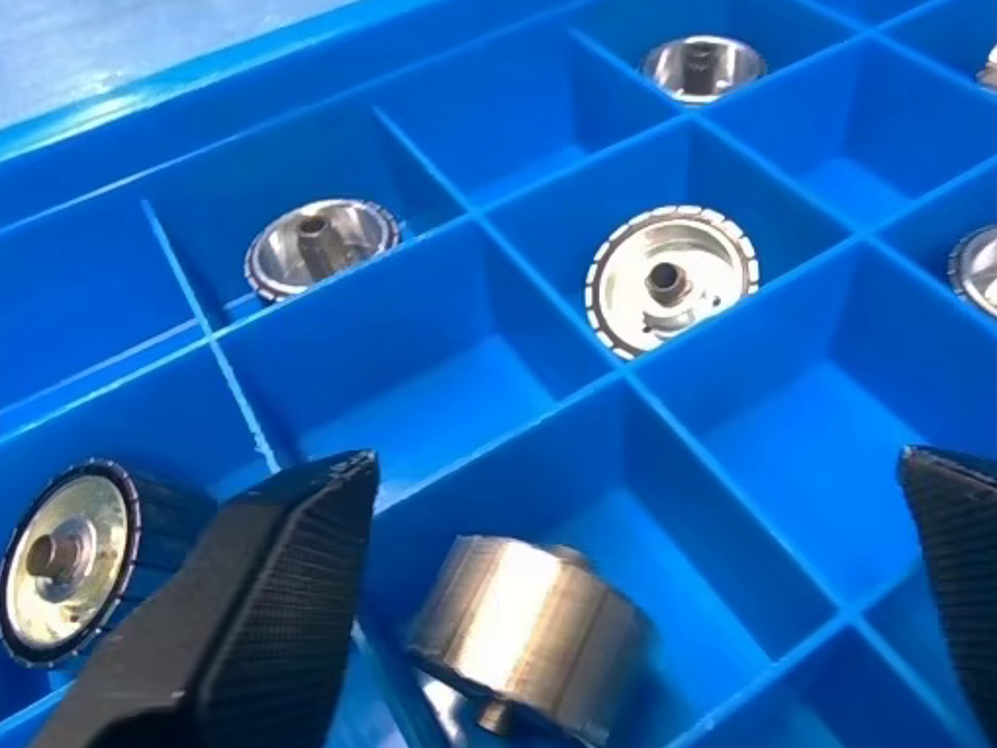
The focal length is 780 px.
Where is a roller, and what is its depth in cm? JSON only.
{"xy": [527, 641], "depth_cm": 11.5}
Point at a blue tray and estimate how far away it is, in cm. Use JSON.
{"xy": [759, 435], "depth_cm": 16.7}
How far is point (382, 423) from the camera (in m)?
0.174
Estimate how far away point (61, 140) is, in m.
0.152
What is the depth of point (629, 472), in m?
0.152
